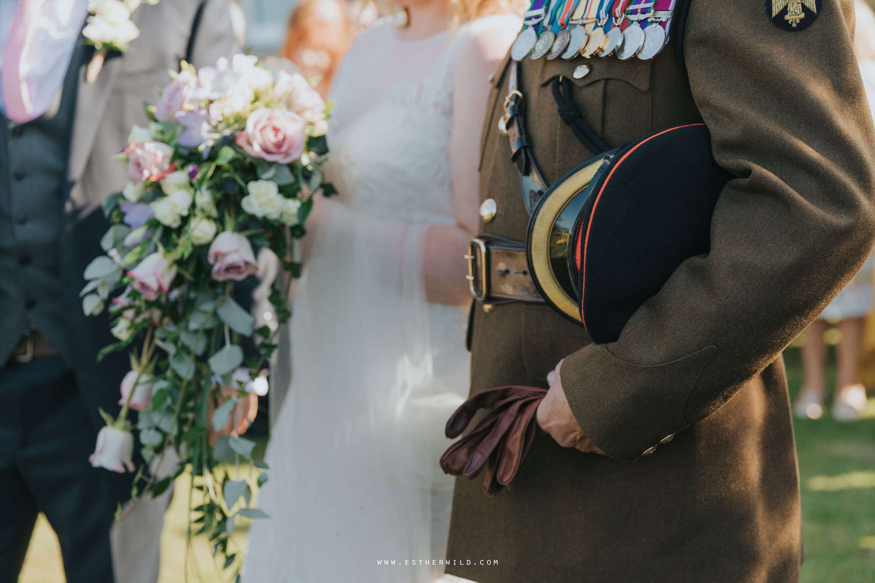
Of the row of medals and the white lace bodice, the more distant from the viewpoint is the white lace bodice.
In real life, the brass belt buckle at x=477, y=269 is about 0.2ft long.
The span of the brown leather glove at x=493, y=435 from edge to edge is 0.4ft.
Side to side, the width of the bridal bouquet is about 0.8ft.
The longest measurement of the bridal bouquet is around 2.0ft.
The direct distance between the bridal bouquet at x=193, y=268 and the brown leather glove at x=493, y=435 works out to 1.5ft.
